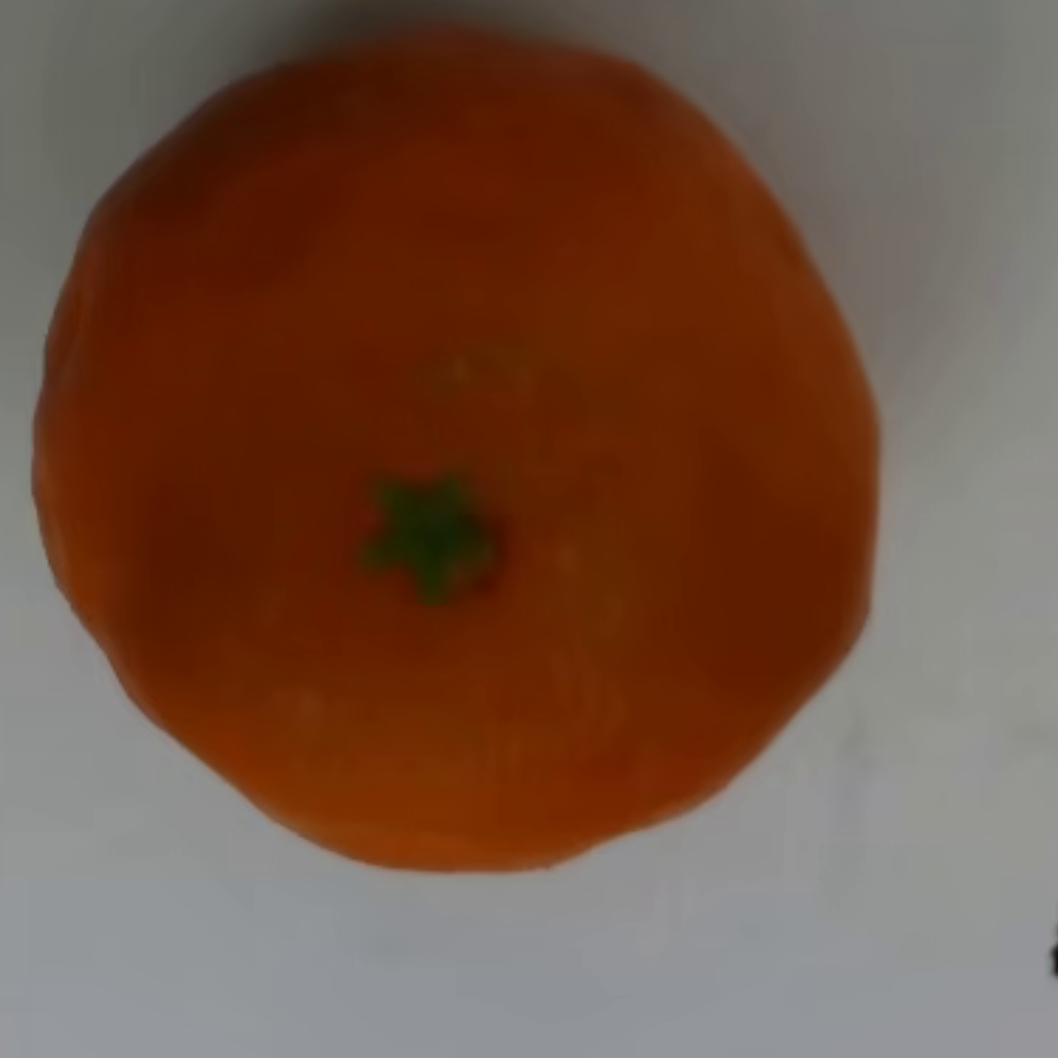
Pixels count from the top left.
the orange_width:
0.07 m
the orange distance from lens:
0.13 m
